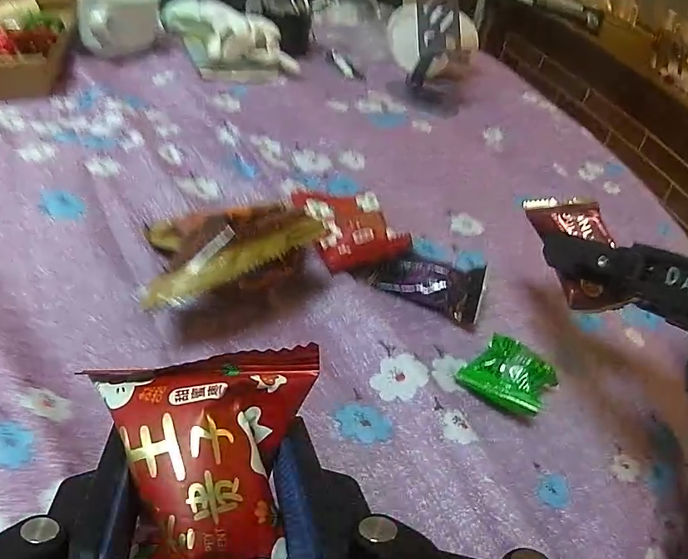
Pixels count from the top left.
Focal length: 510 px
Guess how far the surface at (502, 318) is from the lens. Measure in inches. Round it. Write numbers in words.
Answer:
Eleven inches.
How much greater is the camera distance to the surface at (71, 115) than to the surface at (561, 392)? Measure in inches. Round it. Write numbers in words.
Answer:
Three inches.
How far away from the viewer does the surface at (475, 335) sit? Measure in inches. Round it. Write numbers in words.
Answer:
Eleven inches.
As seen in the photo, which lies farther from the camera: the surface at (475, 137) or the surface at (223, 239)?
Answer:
The surface at (475, 137).
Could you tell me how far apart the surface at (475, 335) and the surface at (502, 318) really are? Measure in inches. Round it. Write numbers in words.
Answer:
One inch.
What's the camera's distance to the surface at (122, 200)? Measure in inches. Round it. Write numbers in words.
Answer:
Eleven inches.
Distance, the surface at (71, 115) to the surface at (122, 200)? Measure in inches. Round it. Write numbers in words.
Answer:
Five inches.
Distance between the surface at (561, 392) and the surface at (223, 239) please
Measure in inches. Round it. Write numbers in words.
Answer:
Eight inches.
